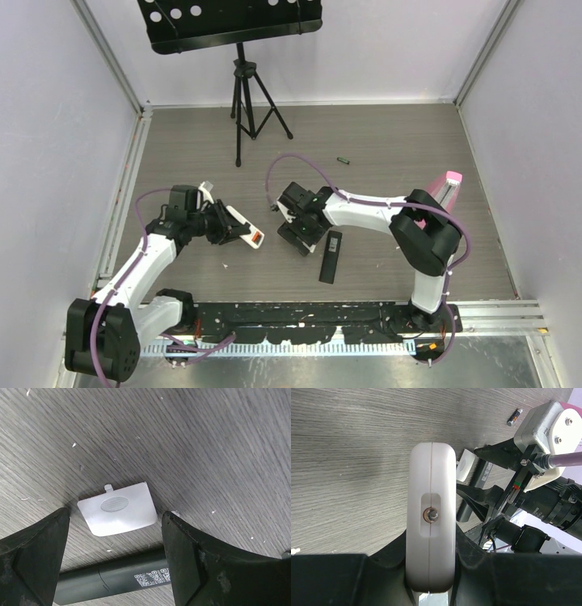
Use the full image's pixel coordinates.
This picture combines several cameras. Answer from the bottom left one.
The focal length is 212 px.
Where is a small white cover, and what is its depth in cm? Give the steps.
Position in the image: (124, 510)
Edges: (84, 518), (151, 498)
Span in pixels = √((151 - 84)² + (518 - 498)²) = 70 px
True span ≈ 4.9 cm
Depth = focal length · true span / span in pixels = 212 · 4.9 / 70 = 14.8 cm
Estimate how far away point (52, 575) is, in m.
0.114
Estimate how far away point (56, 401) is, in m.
0.108
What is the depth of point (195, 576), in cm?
8.1
